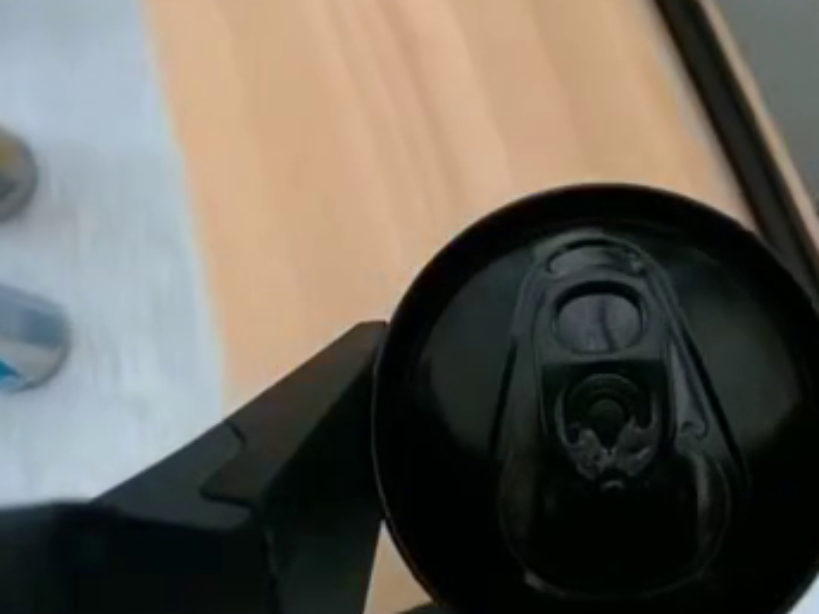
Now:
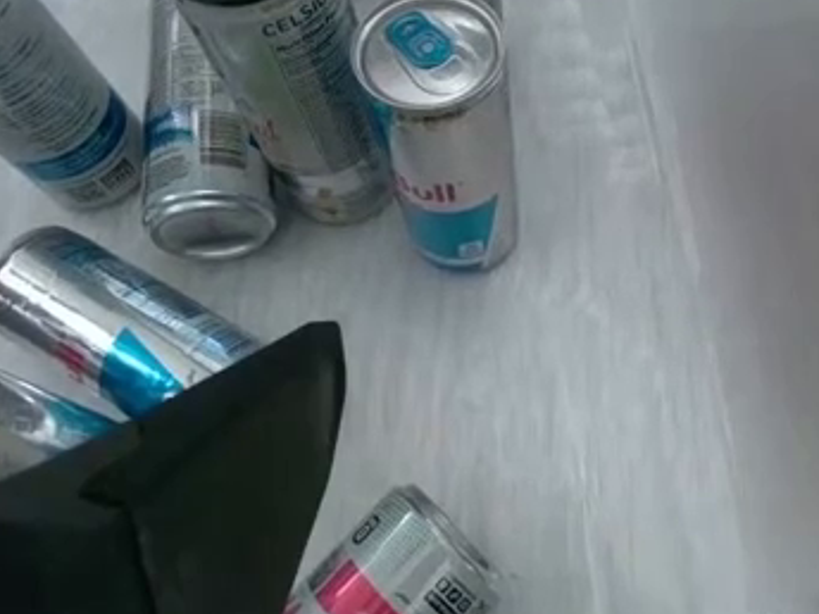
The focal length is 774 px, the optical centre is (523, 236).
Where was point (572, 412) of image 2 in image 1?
hidden
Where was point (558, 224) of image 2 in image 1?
[104, 324]
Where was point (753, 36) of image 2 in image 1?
hidden
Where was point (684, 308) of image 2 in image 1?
[218, 375]
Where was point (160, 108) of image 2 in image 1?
out of view
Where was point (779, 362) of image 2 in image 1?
hidden
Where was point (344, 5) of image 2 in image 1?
out of view
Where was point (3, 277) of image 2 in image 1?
out of view
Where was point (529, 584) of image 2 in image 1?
out of view
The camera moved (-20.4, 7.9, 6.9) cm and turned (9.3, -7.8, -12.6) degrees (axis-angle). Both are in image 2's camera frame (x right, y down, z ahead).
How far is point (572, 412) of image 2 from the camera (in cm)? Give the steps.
Same point in image 1: hidden, so can't triangulate
Estimated depth ≈ 33.6 cm
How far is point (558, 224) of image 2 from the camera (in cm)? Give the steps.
Same point in image 1: (104, 324)
Lens distortion: small
With the camera's turn undone = (104, 324) rotated by (-9.3, 7.8, 12.6) degrees = (202, 364)
Disparity in x = 202 − 558 = -356 px
Pixels from centre = 202 − 523 = -321 px
Depth = (focal length × move right − pixels from centre × move ahead) ÷ disparity = (774 × (-20.4) − (-321) × 6.9) ÷ (-356) = (-15789.6 − (-2214.9)) ÷ (-356) = -13574.7 ÷ (-356) = 38.1 cm
